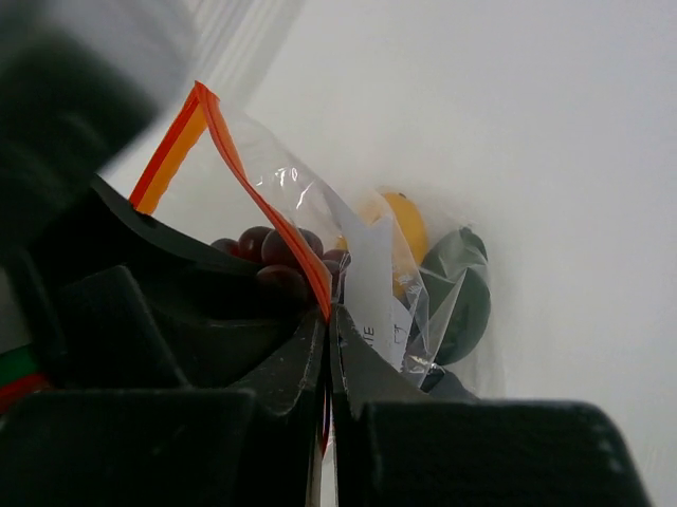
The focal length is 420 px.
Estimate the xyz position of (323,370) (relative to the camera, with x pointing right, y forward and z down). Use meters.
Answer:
(-0.003, 0.092, 0.025)

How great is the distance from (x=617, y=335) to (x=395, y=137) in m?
0.237

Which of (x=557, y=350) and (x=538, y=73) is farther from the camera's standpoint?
(x=538, y=73)

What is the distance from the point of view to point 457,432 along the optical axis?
0.106 feet

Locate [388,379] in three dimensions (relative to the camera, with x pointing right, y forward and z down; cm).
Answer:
(1.0, 8.4, 2.5)

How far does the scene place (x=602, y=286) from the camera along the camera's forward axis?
1.062 ft

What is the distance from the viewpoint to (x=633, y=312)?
12.55 inches

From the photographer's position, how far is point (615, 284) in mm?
324

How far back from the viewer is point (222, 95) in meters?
0.375

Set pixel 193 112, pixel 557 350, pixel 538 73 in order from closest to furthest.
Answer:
pixel 193 112 → pixel 557 350 → pixel 538 73

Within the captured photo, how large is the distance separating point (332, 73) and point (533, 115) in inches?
7.12

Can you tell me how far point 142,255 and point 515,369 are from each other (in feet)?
0.958

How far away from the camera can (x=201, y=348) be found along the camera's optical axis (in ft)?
0.300

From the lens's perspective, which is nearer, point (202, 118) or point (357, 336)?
point (357, 336)

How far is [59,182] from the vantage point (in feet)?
0.267

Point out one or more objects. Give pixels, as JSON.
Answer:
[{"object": "yellow lemon", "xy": [400, 224]}]

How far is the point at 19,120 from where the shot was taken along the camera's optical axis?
73 mm

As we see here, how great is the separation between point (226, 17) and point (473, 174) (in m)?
0.276
